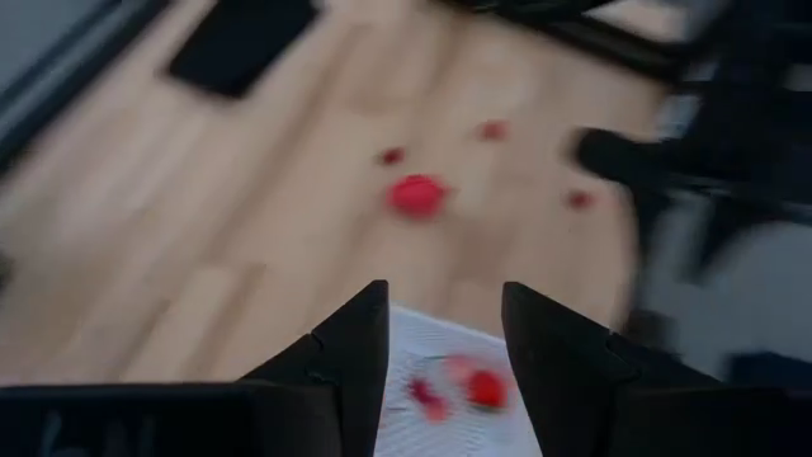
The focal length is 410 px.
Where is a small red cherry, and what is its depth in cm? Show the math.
Pixel: (415, 192)
Opposite edges: (392, 186), (441, 204)
Span in the image = √((441 - 392)² + (204 - 186)²) = 52 px
Actual span ≈ 6.1 cm
Distance from the camera = focal length × actual span / span in the image = 410 × 6.1 / 52 = 48.1 cm
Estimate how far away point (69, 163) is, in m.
0.476
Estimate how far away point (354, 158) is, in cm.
52.6
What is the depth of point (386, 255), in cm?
48.1
